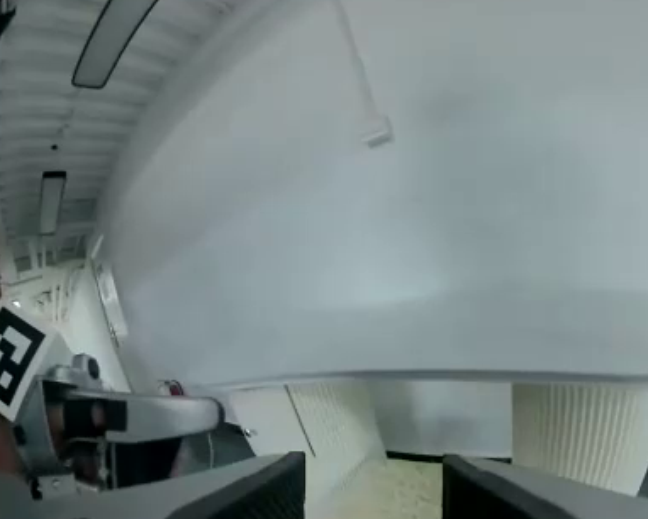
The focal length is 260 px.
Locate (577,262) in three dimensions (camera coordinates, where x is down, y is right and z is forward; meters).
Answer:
(-0.039, 0.743, 0.553)

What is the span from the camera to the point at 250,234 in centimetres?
127.5

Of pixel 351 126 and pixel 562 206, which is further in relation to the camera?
pixel 351 126

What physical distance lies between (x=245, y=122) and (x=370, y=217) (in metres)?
0.814

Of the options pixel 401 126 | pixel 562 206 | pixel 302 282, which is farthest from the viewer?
pixel 302 282

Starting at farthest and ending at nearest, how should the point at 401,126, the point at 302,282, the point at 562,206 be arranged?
the point at 302,282, the point at 401,126, the point at 562,206

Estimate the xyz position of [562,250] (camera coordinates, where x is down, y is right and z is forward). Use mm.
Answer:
(-70, 696, 581)

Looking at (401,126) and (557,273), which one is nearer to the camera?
(557,273)

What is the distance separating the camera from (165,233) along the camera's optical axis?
1.778m

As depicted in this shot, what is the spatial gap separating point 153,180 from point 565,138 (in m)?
2.348

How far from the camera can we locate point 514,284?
662 mm

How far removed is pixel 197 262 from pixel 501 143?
162.7cm

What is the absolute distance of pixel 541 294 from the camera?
0.613 metres

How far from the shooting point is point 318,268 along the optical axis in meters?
1.070

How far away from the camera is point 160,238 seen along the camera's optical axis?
1.833 metres

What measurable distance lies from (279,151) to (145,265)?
1.697 meters

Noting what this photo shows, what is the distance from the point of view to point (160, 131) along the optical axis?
173.8 cm

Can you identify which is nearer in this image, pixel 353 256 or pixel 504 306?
pixel 504 306

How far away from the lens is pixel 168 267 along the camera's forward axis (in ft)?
5.937

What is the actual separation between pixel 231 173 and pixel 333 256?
0.718m

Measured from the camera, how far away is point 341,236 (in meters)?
0.993

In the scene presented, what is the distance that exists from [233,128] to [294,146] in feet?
1.429

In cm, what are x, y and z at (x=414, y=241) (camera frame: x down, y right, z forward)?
(-6.8, 30.1, 83.9)
